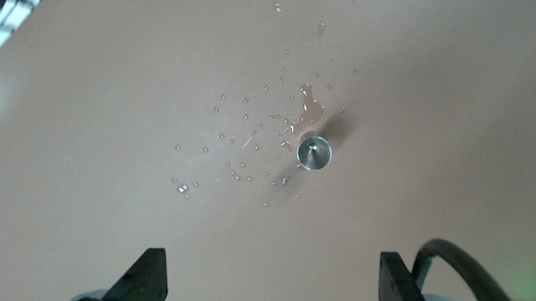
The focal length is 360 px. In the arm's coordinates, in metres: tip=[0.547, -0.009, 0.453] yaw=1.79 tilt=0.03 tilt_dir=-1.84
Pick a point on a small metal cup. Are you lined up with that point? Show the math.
Small metal cup: pixel (315, 151)
Where the gripper would land: (297, 148)
Gap right in the picture ≈ 0.027 m
Gap up in the picture ≈ 0.007 m
Picture right, in the arm's axes = (cos(yaw), sin(yaw)) = (cos(1.79), sin(1.79)) = (-0.217, 0.976)
Picture up, in the arm's axes = (-sin(yaw), cos(yaw)) = (-0.976, -0.217)
Move = gap right · picture right + gap up · picture up = 0.027 · (-0.217, 0.976) + 0.007 · (-0.976, -0.217) = (-0.013, 0.025) m
Goal = tip + move = (0.547, -0.009) + (-0.013, 0.025) = (0.534, 0.016) m
Distance to move = √((-0.013)² + 0.025²) = 0.028 m
Lined up (within 0.02 m)? 0.028 ≥ 0.02, so no
